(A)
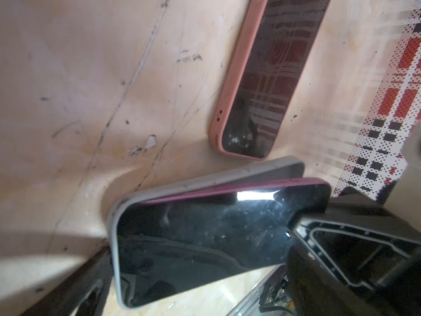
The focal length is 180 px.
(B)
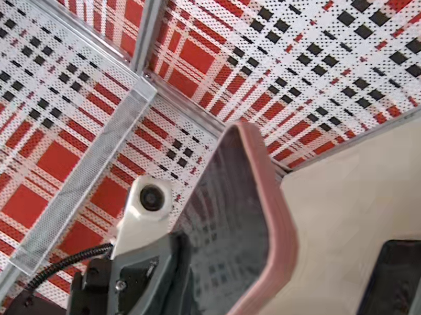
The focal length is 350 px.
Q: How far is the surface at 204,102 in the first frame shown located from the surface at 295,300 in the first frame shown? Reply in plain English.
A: Straight-line distance, the surface at 204,102 in the first frame shown to the surface at 295,300 in the first frame shown: 0.106 meters.
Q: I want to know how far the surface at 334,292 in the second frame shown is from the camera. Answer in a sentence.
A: The distance from the camera to the surface at 334,292 in the second frame shown is 0.476 meters.
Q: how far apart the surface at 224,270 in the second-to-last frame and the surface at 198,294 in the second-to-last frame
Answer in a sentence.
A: The distance separating the surface at 224,270 in the second-to-last frame and the surface at 198,294 in the second-to-last frame is roughly 0.079 meters.
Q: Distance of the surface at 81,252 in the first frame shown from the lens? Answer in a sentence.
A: Relative to the camera, the surface at 81,252 in the first frame shown sits at a depth of 0.082 meters.
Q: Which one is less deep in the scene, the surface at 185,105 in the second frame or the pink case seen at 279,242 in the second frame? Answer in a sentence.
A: In the depth comparison of the surface at 185,105 in the second frame and the pink case seen at 279,242 in the second frame, the closer one is the pink case seen at 279,242 in the second frame.
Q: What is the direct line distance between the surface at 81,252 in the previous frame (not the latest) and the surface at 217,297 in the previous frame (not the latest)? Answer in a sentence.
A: The surface at 217,297 in the previous frame (not the latest) lies at a distance from the surface at 81,252 in the previous frame (not the latest) of about 0.190 meters.
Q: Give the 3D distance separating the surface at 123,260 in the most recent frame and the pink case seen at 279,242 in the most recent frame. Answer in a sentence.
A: Measured in 3D, the distance from the surface at 123,260 in the most recent frame to the pink case seen at 279,242 in the most recent frame is 0.147 meters.
